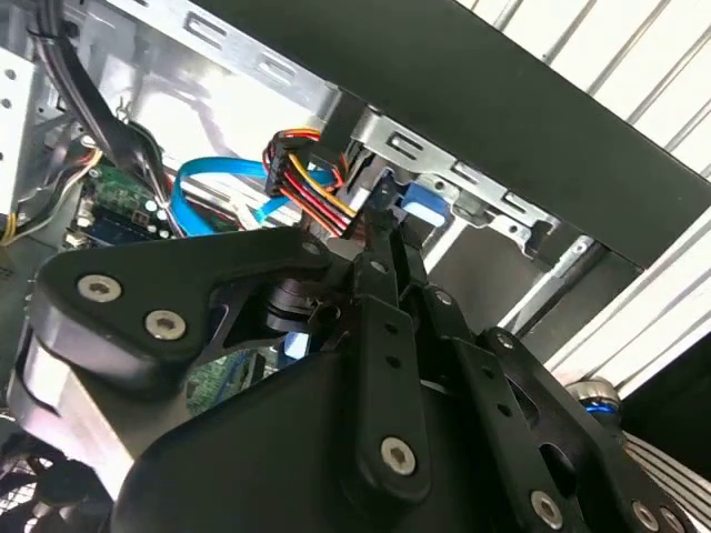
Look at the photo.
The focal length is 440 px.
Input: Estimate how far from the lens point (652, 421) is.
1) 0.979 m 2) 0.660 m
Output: 2
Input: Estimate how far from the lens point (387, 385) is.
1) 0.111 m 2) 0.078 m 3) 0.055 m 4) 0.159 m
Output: 2
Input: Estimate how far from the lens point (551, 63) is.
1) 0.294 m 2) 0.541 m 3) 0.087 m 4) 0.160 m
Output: 1
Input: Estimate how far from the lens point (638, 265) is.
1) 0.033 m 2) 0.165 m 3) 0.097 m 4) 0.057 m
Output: 2
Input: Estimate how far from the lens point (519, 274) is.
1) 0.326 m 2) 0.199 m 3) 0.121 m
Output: 2
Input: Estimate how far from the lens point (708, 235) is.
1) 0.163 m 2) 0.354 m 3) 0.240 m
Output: 2
